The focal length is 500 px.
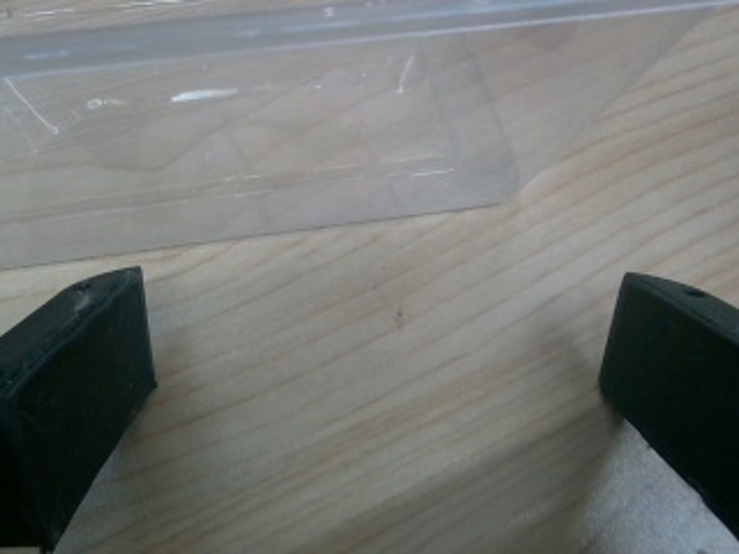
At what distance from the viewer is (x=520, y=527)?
0.299ft

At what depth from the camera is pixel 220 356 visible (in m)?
0.100

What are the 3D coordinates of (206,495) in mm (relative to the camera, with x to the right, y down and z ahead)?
(-30, 40, 89)

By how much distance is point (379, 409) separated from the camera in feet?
0.321

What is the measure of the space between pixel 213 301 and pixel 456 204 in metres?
0.059

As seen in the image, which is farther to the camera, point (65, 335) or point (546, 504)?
point (546, 504)

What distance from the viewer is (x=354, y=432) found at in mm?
96

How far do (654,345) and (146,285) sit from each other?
3.78 inches

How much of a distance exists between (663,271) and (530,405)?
45 mm

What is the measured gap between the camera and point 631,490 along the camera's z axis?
9.5cm

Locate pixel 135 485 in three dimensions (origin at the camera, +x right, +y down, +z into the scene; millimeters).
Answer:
(-43, 38, 88)

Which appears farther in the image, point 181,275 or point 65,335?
point 181,275

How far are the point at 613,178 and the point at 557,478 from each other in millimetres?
72

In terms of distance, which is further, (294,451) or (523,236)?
(523,236)

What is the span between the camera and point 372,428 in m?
0.096

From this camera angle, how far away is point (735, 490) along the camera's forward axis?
2.72 inches

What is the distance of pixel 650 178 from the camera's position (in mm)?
126
